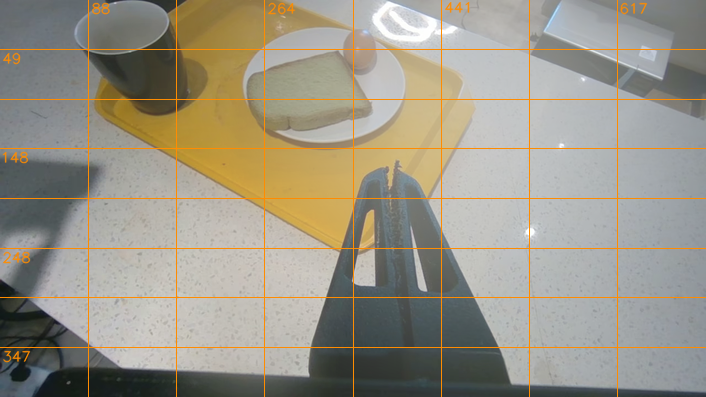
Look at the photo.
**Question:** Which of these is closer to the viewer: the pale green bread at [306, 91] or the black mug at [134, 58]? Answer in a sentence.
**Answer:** Of the pale green bread at [306, 91] and the black mug at [134, 58], the camera is closer to the black mug.

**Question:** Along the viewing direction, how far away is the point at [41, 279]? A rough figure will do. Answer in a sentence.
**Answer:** The estimated depth of the point at [41, 279] from the camera is 33 centimetres.

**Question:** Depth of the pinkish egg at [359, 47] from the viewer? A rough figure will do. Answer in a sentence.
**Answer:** Looking through the camera, the pinkish egg at [359, 47] is about 45 centimetres away.

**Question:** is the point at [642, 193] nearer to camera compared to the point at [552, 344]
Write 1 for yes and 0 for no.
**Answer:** 0

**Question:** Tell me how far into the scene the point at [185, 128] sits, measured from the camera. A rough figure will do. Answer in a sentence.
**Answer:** The distance between the lens and the point at [185, 128] is 43 centimetres.

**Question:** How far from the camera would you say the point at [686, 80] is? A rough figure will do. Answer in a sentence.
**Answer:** The depth at the point at [686, 80] is 174 centimetres.

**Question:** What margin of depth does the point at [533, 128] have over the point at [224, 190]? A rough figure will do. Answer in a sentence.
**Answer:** Subtracting the depth of the point at [224, 190] from that of the point at [533, 128] gives 7 centimetres.

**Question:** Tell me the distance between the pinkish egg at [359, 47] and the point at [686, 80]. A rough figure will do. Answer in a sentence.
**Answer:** In the real scene, the pinkish egg at [359, 47] and the point at [686, 80] are separated by 213 centimetres, point to point.

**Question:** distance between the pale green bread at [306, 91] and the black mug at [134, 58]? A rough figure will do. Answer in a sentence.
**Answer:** The black mug at [134, 58] lies at a distance from the pale green bread at [306, 91] of about 18 centimetres.

